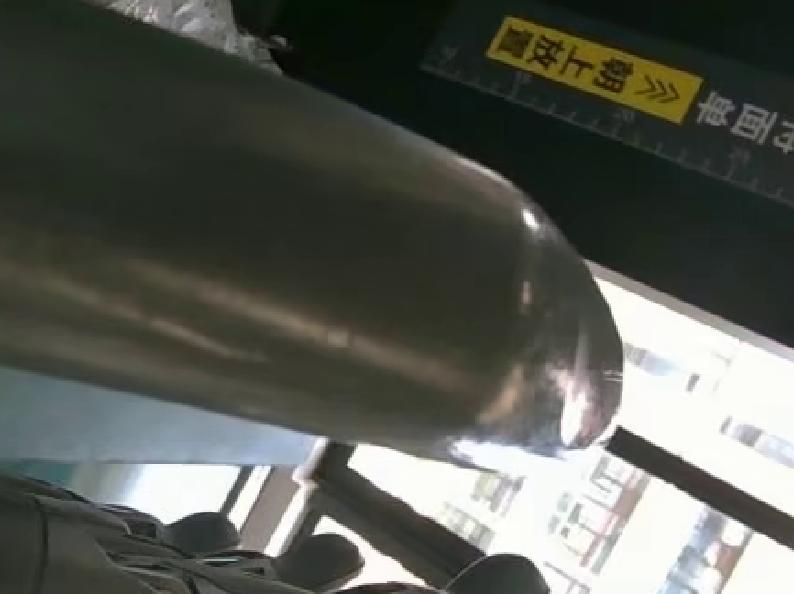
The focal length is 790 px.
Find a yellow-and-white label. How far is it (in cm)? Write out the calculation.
Position in the image: (681, 101)
Edge pixels: (496, 36), (694, 102)
Span in the image = sqrt((694 - 496)^2 + (102 - 36)^2) = 209 px
Physical span: about 8.9 cm
Depth = focal length * physical span / span in the image = 790 * 8.9 / 209 = 33.6 cm
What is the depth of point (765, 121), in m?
0.305
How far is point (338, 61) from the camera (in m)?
0.387
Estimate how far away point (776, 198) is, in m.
0.300
